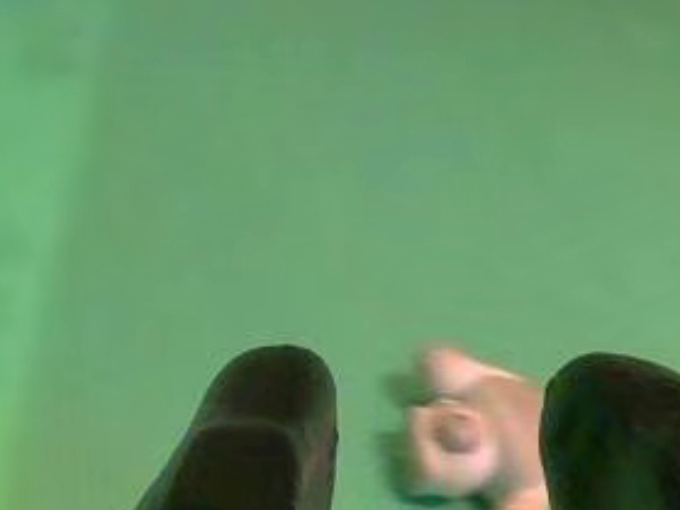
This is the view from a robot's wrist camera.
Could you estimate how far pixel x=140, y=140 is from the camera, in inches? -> 11.9
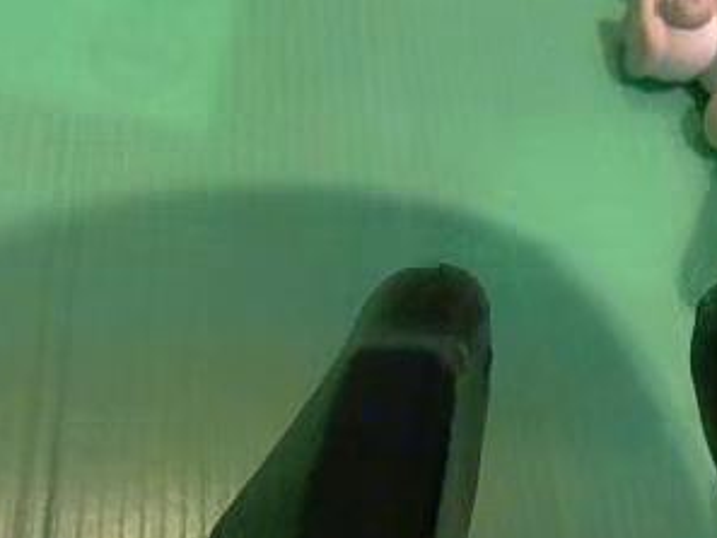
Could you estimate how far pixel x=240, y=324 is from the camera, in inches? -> 6.8
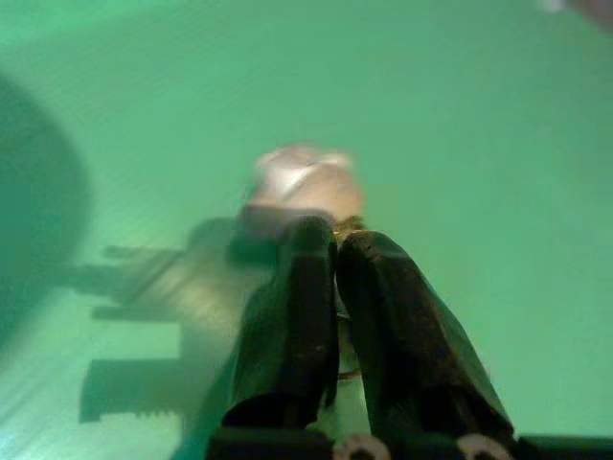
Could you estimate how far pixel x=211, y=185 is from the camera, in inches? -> 5.5
